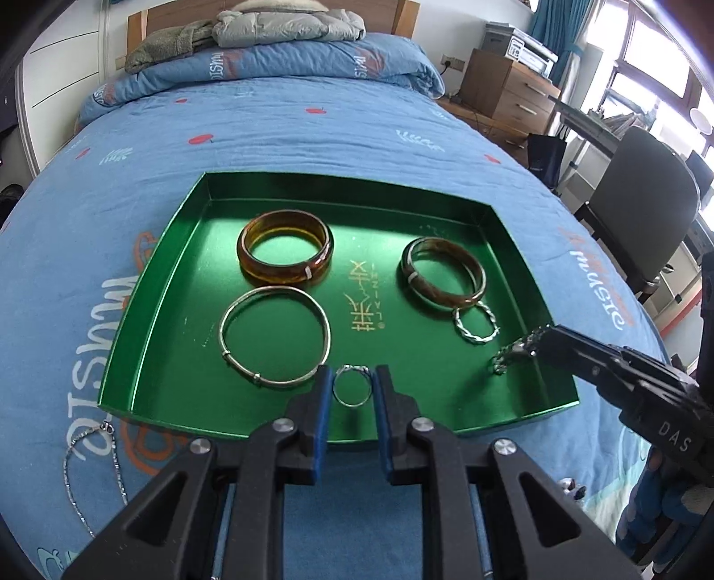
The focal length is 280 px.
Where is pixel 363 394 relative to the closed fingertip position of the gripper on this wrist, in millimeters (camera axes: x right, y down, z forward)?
(6, 20, 23)

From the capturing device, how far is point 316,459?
0.071 metres

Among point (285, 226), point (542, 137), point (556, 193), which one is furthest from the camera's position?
point (556, 193)

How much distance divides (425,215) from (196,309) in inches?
9.04

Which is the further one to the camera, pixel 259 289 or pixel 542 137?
pixel 542 137

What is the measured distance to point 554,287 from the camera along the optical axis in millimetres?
255

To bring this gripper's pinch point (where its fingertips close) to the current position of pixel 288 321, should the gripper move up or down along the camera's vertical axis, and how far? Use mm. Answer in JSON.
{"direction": "up", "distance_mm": 21}

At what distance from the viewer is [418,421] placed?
0.261ft

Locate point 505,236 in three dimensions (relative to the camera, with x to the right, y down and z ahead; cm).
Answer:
(15.1, -6.4, 23.6)

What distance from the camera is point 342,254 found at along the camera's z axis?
0.714 ft

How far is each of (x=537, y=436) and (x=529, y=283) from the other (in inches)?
5.03

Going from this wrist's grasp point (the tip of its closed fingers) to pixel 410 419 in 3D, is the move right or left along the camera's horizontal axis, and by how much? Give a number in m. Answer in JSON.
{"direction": "right", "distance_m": 0.019}

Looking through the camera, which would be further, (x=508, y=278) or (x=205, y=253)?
(x=508, y=278)

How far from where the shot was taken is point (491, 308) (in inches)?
8.40

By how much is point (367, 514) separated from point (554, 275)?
0.317 meters

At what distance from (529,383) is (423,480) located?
15.7cm

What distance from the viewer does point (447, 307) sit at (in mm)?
204

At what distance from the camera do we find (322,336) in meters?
0.172

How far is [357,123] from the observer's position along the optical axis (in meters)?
0.444

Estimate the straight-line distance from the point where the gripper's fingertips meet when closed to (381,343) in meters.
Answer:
0.050

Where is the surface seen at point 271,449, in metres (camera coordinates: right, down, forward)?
(-0.023, 0.042, 0.068)

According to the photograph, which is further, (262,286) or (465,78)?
(465,78)

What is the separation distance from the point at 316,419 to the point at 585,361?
0.420ft

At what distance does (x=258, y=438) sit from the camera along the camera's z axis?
7.2cm

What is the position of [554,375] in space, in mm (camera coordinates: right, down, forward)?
(155, 58, 163)

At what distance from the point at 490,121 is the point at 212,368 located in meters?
1.709

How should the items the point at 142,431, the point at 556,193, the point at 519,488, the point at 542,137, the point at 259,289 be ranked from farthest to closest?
the point at 556,193, the point at 542,137, the point at 259,289, the point at 142,431, the point at 519,488
